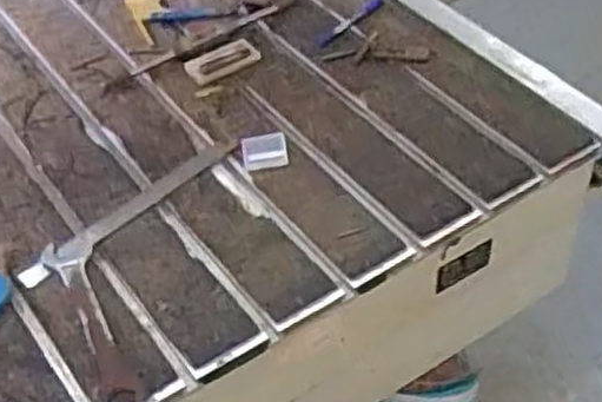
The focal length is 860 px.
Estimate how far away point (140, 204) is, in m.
1.04
